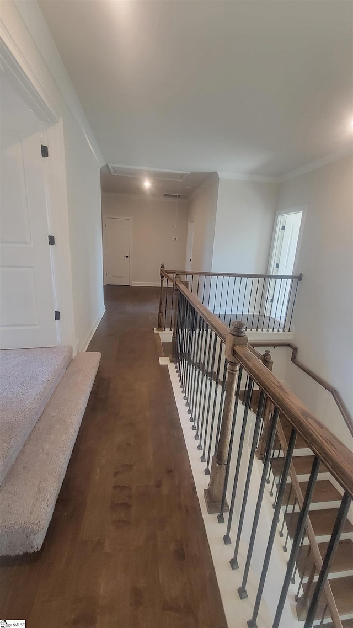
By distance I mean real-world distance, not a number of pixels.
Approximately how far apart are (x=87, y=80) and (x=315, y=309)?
3.72 meters

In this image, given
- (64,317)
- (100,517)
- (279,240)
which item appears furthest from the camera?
(279,240)

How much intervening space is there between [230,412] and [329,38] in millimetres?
2367

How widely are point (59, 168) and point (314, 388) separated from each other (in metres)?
4.04

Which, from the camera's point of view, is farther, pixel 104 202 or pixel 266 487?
pixel 104 202

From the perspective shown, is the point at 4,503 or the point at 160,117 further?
the point at 160,117

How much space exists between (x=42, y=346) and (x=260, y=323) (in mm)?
3646

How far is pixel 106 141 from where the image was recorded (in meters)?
3.35

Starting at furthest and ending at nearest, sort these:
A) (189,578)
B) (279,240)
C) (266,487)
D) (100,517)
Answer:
(279,240) → (266,487) → (100,517) → (189,578)

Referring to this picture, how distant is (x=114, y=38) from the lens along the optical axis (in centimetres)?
169

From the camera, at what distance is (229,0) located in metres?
1.39

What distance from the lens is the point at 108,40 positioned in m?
1.70

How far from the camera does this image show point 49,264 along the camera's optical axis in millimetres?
2111

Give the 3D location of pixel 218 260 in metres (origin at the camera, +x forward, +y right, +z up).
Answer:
(4.79, 0.79, 1.01)

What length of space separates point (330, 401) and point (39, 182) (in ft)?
13.2

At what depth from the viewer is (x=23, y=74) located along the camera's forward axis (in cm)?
140

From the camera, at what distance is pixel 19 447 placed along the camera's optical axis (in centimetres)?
131

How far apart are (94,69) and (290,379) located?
4572mm

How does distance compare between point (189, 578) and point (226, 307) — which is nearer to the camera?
point (189, 578)

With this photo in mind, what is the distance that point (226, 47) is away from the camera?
5.59ft

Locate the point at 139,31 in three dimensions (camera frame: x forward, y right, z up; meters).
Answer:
(1.62, -0.24, 1.81)

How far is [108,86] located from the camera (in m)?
2.17

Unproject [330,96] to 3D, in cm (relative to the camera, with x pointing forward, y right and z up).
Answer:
(218, 133, 187)
